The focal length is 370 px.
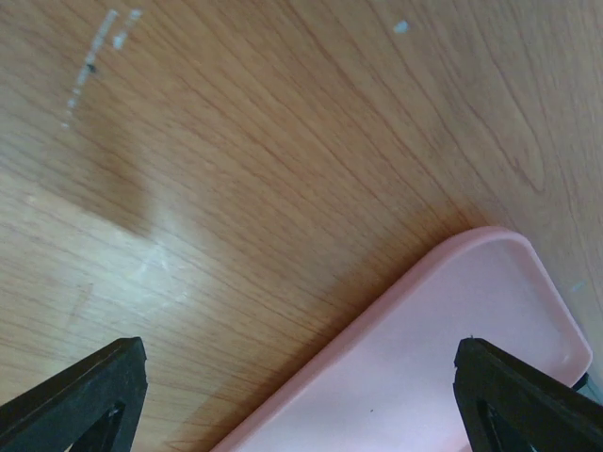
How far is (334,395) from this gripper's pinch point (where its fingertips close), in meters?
0.112

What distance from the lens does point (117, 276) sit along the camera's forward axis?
0.118 meters

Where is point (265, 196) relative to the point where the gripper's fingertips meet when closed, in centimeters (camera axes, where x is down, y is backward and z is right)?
(-4.5, -2.5, -1.1)

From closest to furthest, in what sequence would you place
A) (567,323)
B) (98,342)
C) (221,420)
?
1. (98,342)
2. (221,420)
3. (567,323)

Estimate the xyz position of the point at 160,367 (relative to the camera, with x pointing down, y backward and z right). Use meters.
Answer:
(0.055, -0.145, -0.054)

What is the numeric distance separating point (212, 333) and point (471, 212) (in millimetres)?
119

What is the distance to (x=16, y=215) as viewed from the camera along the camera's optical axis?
9.8 cm

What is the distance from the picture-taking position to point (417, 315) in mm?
180

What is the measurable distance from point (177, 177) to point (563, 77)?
0.142 meters

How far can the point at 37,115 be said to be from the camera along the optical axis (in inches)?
3.46

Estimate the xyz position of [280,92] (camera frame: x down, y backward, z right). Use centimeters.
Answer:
(-3.8, -10.4, -0.5)

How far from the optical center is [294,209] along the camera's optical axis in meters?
0.127

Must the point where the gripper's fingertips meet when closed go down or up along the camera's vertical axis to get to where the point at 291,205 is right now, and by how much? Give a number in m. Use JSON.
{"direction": "up", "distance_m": 0.042}

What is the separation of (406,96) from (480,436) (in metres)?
0.096

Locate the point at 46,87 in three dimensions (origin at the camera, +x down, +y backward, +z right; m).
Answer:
(-0.033, -0.086, -0.059)

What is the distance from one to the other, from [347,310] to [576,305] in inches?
6.94

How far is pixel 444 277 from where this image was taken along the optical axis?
0.559 ft

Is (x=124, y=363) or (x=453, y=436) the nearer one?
(x=124, y=363)

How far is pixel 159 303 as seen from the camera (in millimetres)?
129

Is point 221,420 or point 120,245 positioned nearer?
point 120,245

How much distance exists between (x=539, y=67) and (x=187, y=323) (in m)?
0.157

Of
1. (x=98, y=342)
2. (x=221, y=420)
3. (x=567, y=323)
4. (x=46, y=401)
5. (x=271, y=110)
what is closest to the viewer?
(x=46, y=401)

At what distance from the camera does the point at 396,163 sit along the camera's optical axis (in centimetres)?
13.1

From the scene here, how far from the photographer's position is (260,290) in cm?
14.1

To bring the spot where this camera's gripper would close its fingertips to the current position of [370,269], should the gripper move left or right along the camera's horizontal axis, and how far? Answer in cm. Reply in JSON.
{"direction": "right", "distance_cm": 3.0}

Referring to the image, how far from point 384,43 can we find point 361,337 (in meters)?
0.110
